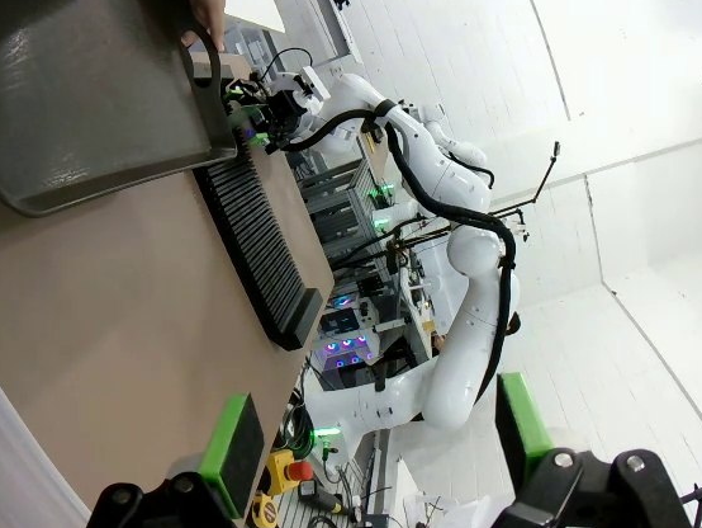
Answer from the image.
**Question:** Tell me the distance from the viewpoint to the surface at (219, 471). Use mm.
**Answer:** Depth: 108mm.

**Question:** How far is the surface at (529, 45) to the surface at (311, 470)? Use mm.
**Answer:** Roughly 3978mm in a straight line.

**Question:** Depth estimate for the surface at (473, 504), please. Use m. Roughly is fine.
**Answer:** About 1.23m from the camera.

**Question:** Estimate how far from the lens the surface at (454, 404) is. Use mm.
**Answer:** I'd say 920mm.

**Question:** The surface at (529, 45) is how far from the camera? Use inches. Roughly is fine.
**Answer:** Estimated at 140in.

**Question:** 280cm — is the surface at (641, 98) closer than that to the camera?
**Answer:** No.

